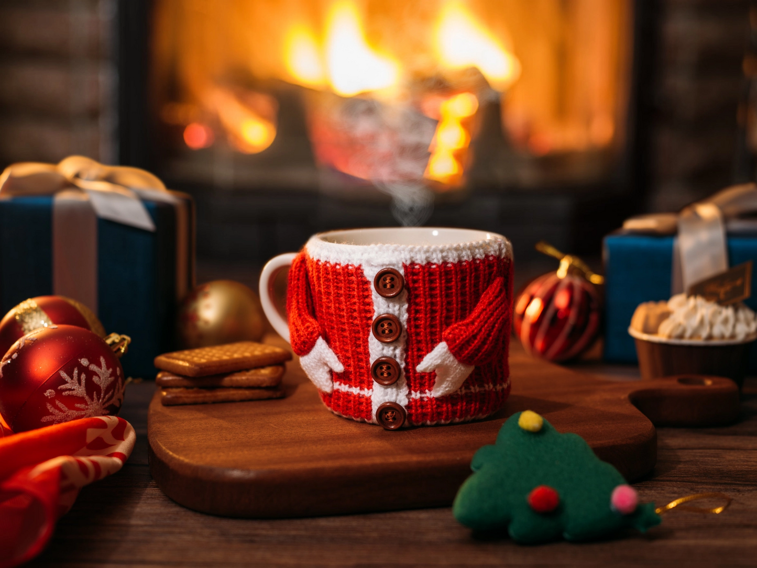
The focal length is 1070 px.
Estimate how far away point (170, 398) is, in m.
0.51
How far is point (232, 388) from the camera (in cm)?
52.2
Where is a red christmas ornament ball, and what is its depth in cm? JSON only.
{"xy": [557, 316], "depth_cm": 63.9}
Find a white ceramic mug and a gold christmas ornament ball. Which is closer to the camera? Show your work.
White ceramic mug: pixel (401, 321), depth ≈ 46.5 cm
Gold christmas ornament ball: pixel (219, 314), depth ≈ 62.4 cm
Depths: 46.5 < 62.4
Closer to the camera: white ceramic mug
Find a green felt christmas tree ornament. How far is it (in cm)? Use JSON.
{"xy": [547, 488], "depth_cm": 41.1}
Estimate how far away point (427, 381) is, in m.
0.47
